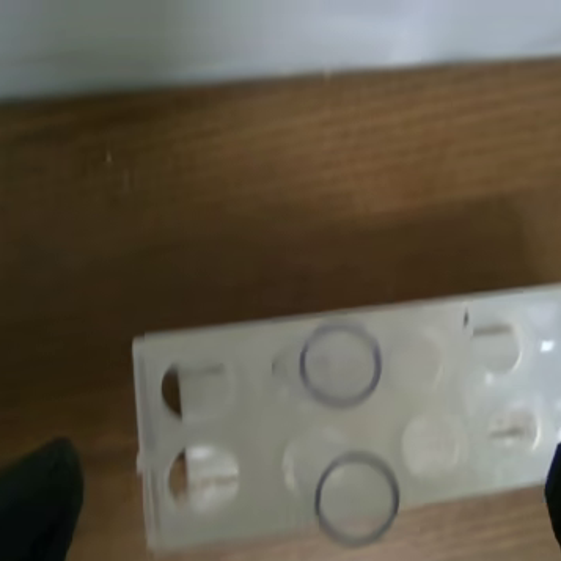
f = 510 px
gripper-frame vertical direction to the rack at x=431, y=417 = down
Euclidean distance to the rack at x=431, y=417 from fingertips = 56 millimeters
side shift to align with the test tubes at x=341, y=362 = right: 5 millimeters
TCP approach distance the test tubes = 46 millimeters
